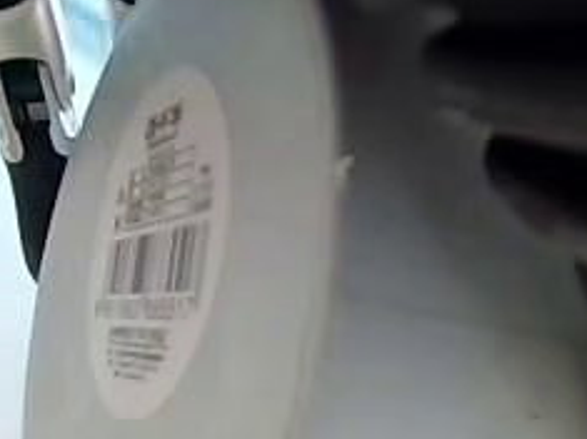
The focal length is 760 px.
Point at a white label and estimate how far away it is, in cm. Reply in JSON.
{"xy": [166, 195], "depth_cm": 8.7}
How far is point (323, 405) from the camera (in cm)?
6.4
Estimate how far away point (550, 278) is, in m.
0.07
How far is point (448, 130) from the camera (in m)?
0.07
